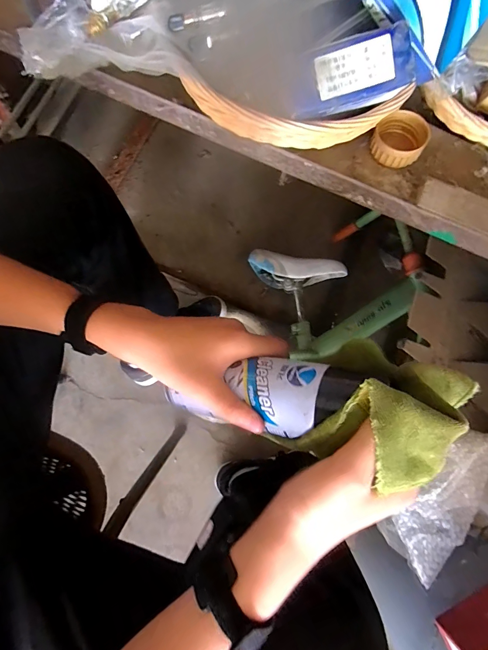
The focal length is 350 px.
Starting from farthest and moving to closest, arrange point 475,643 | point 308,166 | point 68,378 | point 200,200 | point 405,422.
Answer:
point 200,200 → point 68,378 → point 475,643 → point 308,166 → point 405,422

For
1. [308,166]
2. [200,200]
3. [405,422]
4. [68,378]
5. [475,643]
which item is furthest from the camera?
[200,200]

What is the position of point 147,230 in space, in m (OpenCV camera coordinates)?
(-0.256, -0.252, 0.920)

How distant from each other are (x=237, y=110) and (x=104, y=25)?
0.126m

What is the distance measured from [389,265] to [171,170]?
0.633 m

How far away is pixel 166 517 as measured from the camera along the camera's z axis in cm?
75.7

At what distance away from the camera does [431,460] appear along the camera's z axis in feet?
0.743

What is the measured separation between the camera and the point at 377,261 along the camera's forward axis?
892 millimetres

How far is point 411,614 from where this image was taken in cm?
49.9

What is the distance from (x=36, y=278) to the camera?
0.330 metres

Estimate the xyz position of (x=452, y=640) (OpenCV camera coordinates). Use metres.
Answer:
(0.235, 0.355, 0.391)

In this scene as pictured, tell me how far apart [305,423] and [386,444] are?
67 millimetres

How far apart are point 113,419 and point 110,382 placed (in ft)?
0.286

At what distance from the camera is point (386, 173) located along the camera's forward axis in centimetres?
30.7

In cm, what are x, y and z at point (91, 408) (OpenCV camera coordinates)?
(-35.9, 19.7, 81.8)

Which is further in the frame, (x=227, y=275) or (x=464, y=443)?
(x=227, y=275)

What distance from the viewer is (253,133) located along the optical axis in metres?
0.282

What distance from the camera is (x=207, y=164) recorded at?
95.0cm

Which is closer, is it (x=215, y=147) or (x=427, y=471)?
(x=427, y=471)

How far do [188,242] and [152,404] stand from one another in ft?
1.398

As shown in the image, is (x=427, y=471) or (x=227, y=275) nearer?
(x=427, y=471)

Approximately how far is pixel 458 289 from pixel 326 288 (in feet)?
1.219

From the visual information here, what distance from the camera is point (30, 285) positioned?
1.072ft
